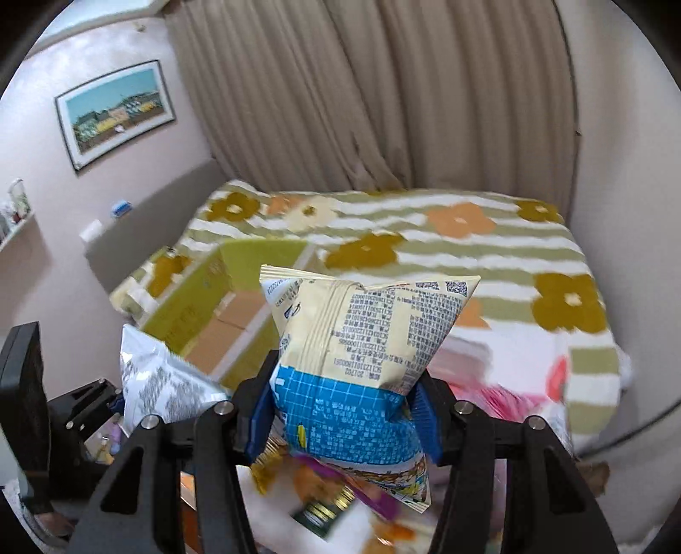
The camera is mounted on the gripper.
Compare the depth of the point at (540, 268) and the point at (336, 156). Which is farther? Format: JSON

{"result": "point at (336, 156)"}

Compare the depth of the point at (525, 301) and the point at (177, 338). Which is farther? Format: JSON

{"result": "point at (525, 301)"}

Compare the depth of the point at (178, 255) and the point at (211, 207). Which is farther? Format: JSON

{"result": "point at (211, 207)"}

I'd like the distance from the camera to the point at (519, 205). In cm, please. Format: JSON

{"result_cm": 87.1}

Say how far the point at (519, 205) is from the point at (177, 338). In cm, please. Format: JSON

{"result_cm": 124.5}

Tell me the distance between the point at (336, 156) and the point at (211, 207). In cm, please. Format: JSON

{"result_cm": 70.7}

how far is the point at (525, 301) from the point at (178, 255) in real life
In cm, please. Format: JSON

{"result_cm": 131.0}

